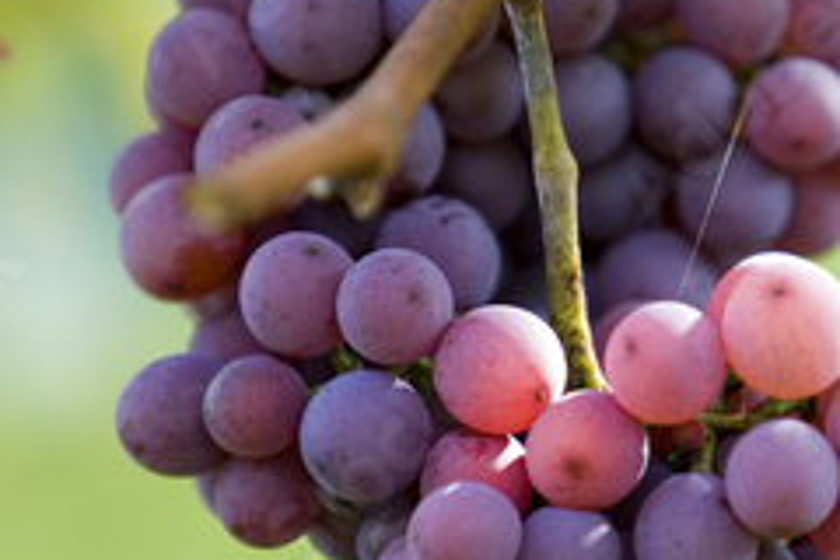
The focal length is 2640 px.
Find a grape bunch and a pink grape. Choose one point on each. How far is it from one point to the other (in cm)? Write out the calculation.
Grape bunch: at (523, 488), depth: about 31.3 cm
Pink grape: at (498, 369), depth: about 30.7 cm
Offset in the image plane: about 1.5 cm
Depth offset = 31.3 - 30.7 = 0.6 cm
Total distance = sqrt(offset in the image plane^2 + depth offset^2) = sqrt(1.5^2 + 0.6^2) = 1.6 cm
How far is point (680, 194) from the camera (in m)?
0.356
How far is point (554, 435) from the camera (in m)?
0.305
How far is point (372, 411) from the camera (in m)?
0.313
